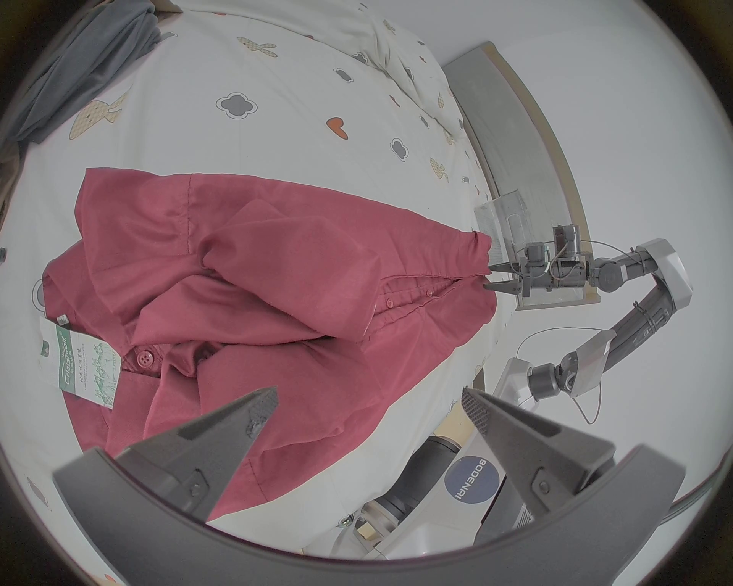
**Question:** How far away from the viewer does pixel column 284, row 342 sit? Roughly is fine.
**Answer:** The camera is 12 centimetres from pixel column 284, row 342.

**Question:** Pixel column 205, row 306 from pixel column 443, row 457, distance? Roughly is fine.
**Answer:** I'd say 41 centimetres.

**Question:** how much further is pixel column 443, row 457 than pixel column 481, row 426 from the cam
Roughly is fine.
**Answer:** Looks like 21 centimetres.

**Question:** Measure the straight-line distance from pixel column 401, row 253 to pixel column 284, row 342. Roughly is fine.
**Answer:** That's roughly 19 centimetres.

**Question:** Measure how far pixel column 481, row 426 and pixel column 235, row 303 are from each other. Roughly is fine.
**Answer:** Looks like 16 centimetres.

**Question:** Let me know how far beyond pixel column 235, row 303 pixel column 414, row 196 sits along the viewing direction. Roughly is fine.
**Answer:** My estimate is 22 centimetres.

**Question:** What's the distance to pixel column 205, row 306 from the camera position? Roughly is fine.
**Answer:** Its depth is about 10 centimetres.

